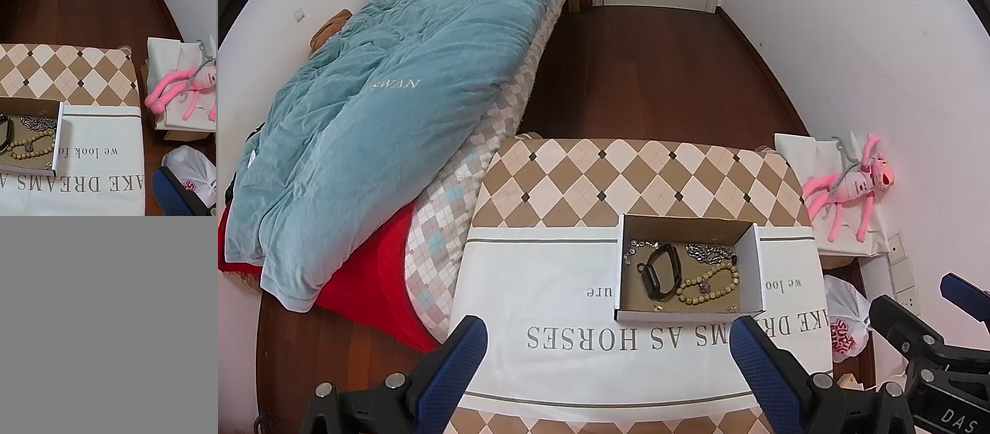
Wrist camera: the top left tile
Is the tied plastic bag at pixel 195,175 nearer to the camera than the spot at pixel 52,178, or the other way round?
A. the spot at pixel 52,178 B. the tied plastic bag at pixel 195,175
A.

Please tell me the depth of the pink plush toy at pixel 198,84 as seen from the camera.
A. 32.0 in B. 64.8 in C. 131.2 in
A.

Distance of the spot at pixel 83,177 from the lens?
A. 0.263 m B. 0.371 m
B.

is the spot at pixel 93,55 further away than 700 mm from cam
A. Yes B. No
B.

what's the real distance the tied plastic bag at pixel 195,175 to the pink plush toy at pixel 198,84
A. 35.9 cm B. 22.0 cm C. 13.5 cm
A.

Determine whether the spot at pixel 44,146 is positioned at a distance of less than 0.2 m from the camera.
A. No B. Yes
A.

